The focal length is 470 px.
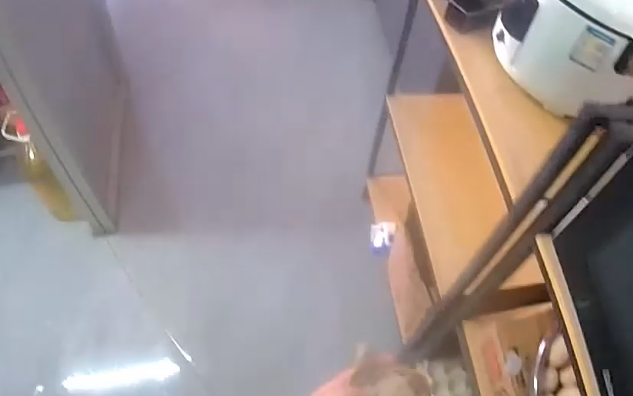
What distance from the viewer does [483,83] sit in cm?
68.6

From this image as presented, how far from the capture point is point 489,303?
2.467 feet

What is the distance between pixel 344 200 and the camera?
1.492m

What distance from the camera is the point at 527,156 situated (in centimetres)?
60.0

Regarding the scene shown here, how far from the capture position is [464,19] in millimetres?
746

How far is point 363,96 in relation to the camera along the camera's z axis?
183.5 cm

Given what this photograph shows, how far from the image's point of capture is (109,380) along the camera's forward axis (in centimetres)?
121.1

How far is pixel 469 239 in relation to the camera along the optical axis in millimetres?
912
